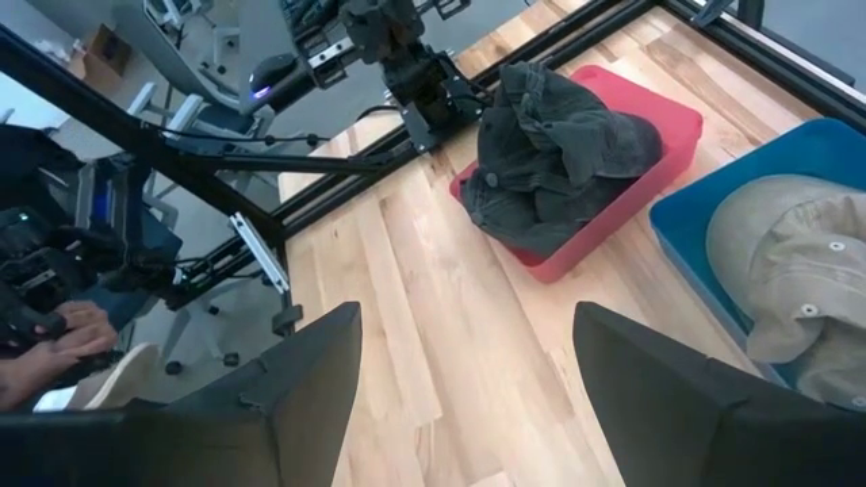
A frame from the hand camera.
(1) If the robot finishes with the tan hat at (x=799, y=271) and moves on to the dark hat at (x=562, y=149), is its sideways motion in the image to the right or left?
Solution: left
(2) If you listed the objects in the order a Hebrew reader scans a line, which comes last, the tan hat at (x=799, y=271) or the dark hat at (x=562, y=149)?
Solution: the dark hat
